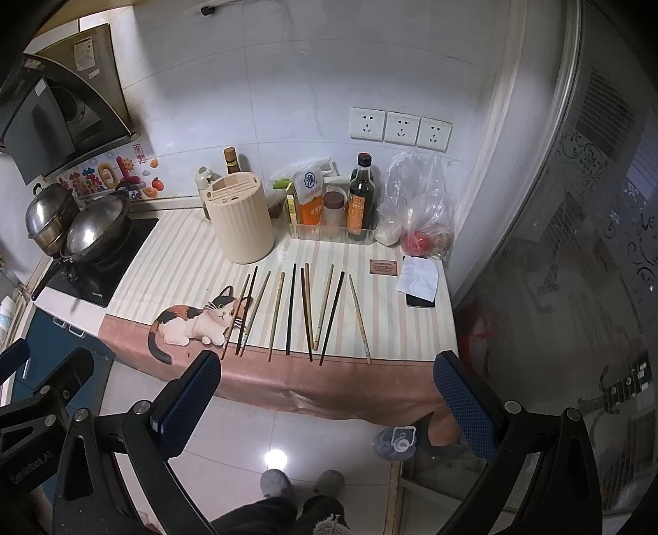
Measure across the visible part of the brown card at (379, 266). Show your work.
Physical size ≈ 7.2 cm
Edge pixels: (369, 266), (396, 268)
Size in pixels = √((396 − 369)² + (268 − 266)²) = 27 px
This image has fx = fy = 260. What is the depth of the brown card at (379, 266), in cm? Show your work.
Distance = focal length × physical size / size in pixels = 260 × 7.2 / 27 = 69.3 cm
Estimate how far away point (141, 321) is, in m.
0.534
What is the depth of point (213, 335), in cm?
52.9
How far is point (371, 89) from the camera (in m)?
0.482
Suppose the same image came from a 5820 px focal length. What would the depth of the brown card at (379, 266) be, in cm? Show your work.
Distance = focal length × physical size / size in pixels = 5820 × 7.2 / 27 = 1552.0 cm
